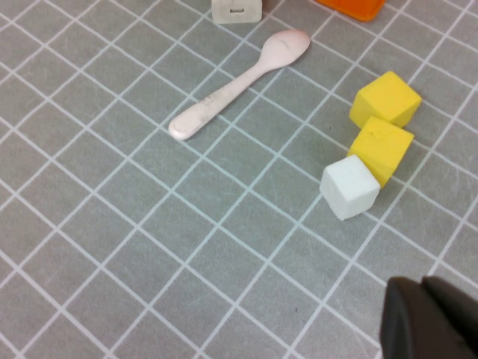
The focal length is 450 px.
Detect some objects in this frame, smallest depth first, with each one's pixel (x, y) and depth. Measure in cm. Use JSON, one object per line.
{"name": "white cube", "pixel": [349, 188], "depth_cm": 33.1}
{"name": "yellow cube", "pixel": [380, 144], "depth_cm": 35.1}
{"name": "yellow cube", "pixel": [388, 98], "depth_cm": 36.7}
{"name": "pink spoon", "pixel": [283, 48], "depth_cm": 41.9}

